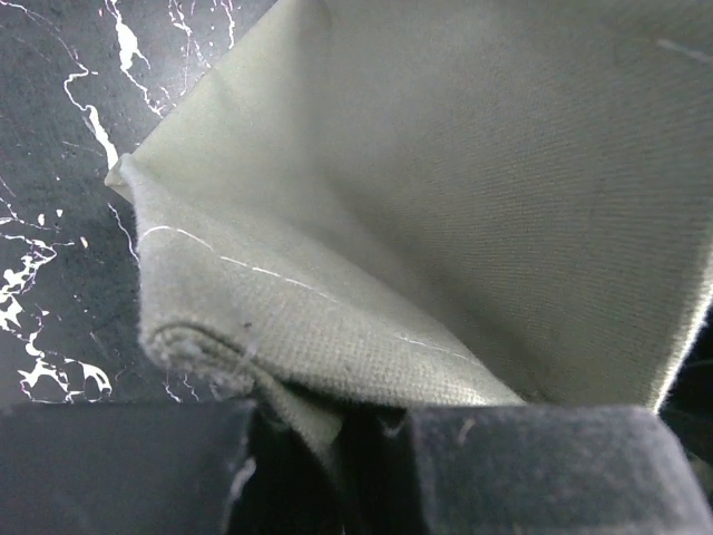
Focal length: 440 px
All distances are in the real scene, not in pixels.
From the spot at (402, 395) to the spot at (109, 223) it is 29.7 cm.
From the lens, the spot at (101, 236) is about 30.1 cm away.
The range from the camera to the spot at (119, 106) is 28.7 cm.
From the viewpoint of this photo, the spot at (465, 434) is 3.1 cm away.
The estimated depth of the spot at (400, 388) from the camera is 6.6 cm.
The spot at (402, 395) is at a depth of 6.6 cm.
